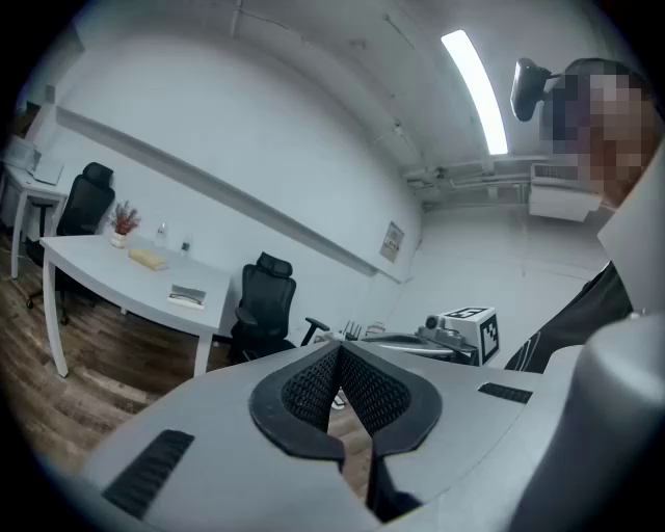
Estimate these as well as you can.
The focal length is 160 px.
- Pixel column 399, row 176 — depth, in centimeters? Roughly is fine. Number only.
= 223
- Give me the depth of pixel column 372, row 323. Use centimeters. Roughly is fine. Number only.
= 246
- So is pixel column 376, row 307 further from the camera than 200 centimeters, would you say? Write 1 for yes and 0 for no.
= 1
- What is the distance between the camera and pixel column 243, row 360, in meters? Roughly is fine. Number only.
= 0.80
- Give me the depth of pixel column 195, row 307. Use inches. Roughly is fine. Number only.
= 20
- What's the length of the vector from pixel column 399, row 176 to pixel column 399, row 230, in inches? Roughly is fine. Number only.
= 35
